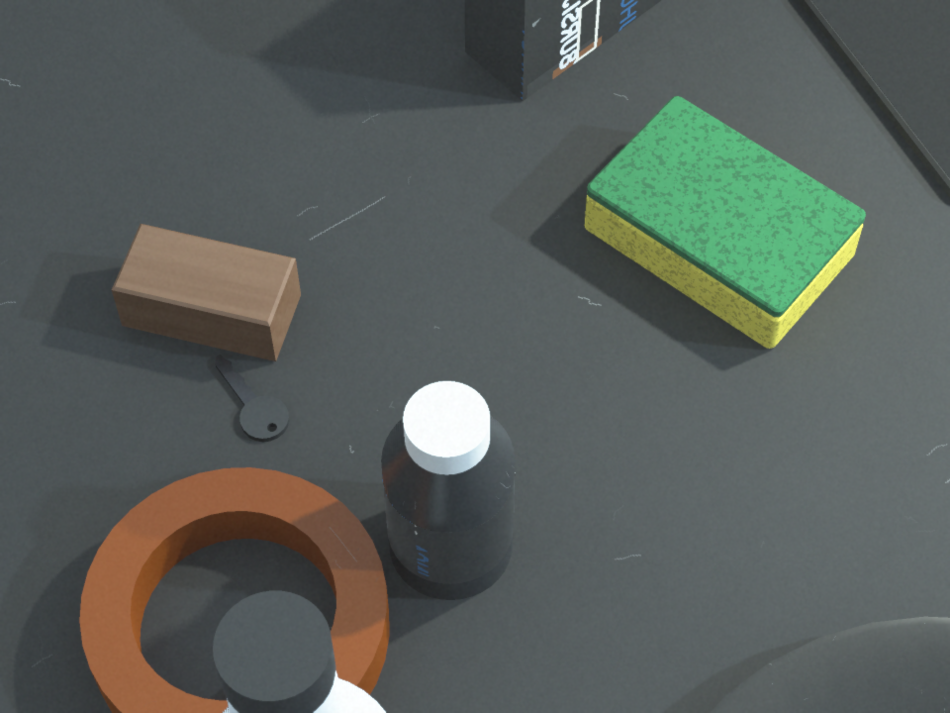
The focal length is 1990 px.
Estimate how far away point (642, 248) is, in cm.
82.4
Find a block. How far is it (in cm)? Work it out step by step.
Pixel: (207, 292)
Endpoints: (120, 271), (294, 312)
Span in the image = √((294 − 120)² + (312 − 271)²) = 179 px
Real span ≈ 7.2 cm
Distance from the camera = focal length × real span ÷ span in the image = 1990 × 7.2 ÷ 179 = 80.0 cm
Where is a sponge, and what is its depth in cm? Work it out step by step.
Pixel: (723, 220)
Endpoints: (620, 151), (826, 286)
Span in the image = √((826 − 620)² + (286 − 151)²) = 246 px
Real span ≈ 10.2 cm
Distance from the camera = focal length × real span ÷ span in the image = 1990 × 10.2 ÷ 246 = 82.5 cm
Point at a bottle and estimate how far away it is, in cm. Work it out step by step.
Pixel: (448, 493)
Endpoints: (384, 490), (514, 490)
Span in the image = 514 − 384 = 130 px
Real span ≈ 4.6 cm
Distance from the camera = focal length × real span ÷ span in the image = 1990 × 4.6 ÷ 130 = 70.4 cm
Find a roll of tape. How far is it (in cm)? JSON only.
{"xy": [209, 522], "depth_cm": 75.6}
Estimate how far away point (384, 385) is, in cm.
80.8
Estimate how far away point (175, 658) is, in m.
0.747
